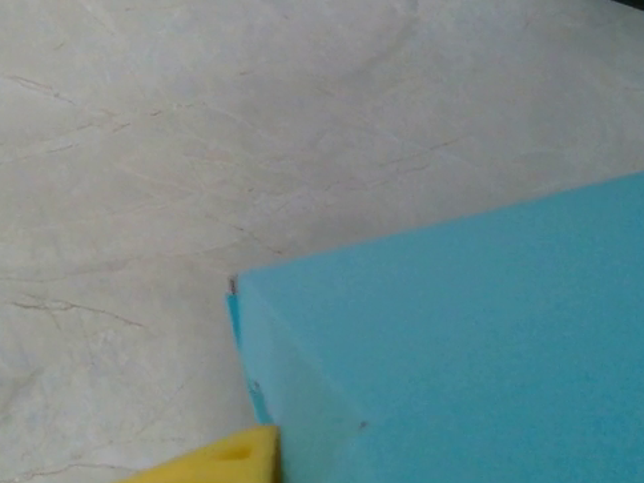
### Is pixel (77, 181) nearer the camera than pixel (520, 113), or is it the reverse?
Pixel (77, 181).

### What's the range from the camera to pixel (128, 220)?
21.4 cm.

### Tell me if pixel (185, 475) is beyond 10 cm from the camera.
No.

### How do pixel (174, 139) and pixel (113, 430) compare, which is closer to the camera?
Pixel (113, 430).

